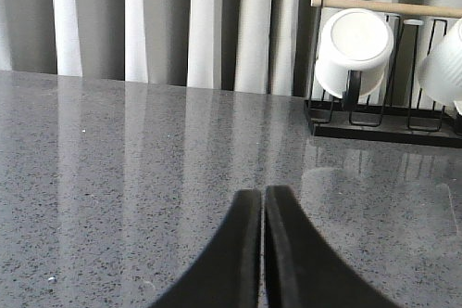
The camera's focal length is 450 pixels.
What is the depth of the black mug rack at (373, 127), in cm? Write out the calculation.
Physical size ≈ 18.6 cm
Opposite edges: (392, 141), (403, 4)
Size in the image = √((403 - 392)² + (141 - 4)²) = 137 px
Distance = focal length × physical size / size in the image = 450 × 18.6 / 137 = 61.1 cm
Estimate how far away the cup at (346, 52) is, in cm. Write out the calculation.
Physical size ≈ 8.5 cm
Opposite edges: (319, 47), (388, 60)
Size in the image = √((388 - 319)² + (60 - 47)²) = 70 px
Distance = focal length × physical size / size in the image = 450 × 8.5 / 70 = 54.6 cm
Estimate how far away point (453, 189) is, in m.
0.48
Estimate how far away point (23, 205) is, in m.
0.38
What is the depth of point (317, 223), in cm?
39.4
